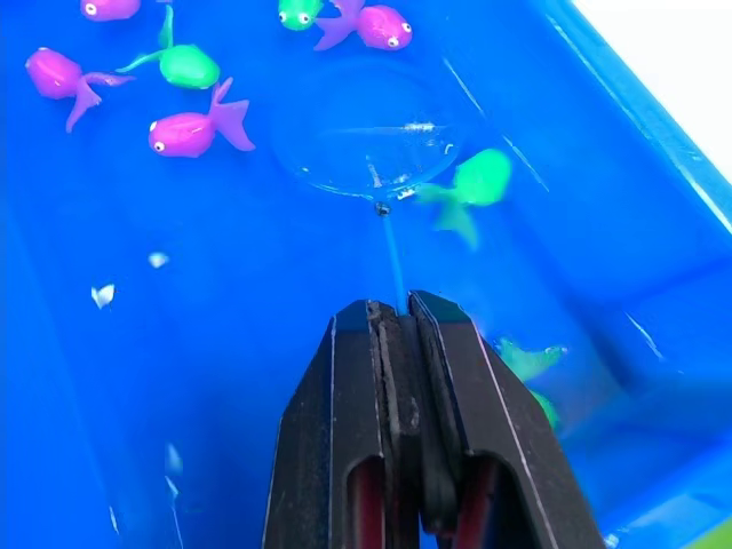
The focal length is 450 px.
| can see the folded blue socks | No |
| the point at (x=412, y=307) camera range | 88 millimetres |
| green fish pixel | (x=471, y=183) |
